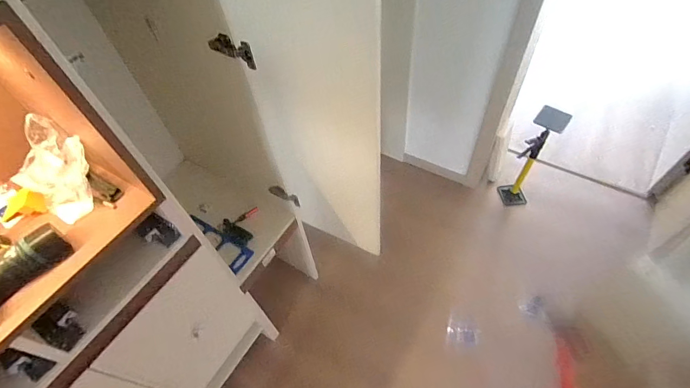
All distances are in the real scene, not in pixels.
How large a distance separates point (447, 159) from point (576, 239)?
699 millimetres

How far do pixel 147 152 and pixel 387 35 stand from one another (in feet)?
3.63

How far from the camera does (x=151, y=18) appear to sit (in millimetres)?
1105

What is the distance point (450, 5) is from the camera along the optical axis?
138.3cm

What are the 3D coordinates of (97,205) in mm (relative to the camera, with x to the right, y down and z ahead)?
(-472, 22, 677)

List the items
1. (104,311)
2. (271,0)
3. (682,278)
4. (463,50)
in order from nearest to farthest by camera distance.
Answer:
1. (271,0)
2. (104,311)
3. (682,278)
4. (463,50)

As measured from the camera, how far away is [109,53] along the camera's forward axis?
1.08 m

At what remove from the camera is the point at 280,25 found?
0.69m

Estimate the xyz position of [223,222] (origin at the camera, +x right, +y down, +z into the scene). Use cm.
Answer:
(-41.7, 9.8, 121.8)

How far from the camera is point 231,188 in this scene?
1.29m

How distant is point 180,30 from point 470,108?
47.41 inches

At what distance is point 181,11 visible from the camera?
3.684 ft

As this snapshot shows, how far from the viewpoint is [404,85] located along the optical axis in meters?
1.72

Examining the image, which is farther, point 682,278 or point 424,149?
point 424,149

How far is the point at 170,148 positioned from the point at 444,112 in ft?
3.95

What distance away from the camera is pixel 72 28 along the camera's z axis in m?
0.98

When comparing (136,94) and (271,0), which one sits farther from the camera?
(136,94)

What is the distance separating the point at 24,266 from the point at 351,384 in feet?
4.19

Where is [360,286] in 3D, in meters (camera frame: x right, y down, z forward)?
(0.075, 0.434, 1.668)

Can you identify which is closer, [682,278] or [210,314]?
[210,314]

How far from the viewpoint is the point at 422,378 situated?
59.60 inches

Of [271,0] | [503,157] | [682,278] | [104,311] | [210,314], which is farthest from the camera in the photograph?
[503,157]

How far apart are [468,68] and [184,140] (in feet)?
3.87
